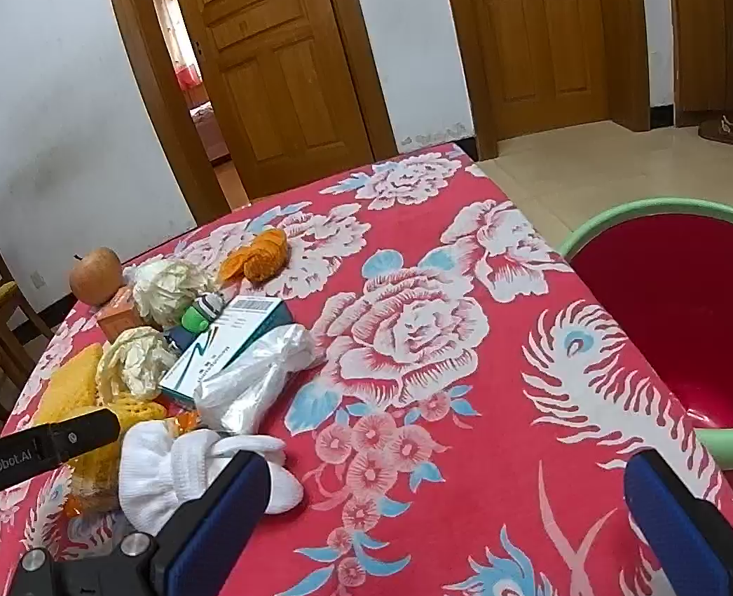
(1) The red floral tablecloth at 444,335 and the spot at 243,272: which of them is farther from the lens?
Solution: The spot at 243,272
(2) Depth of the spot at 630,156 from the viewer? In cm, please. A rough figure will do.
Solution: Roughly 157 cm
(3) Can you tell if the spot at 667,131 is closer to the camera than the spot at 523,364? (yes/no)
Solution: No
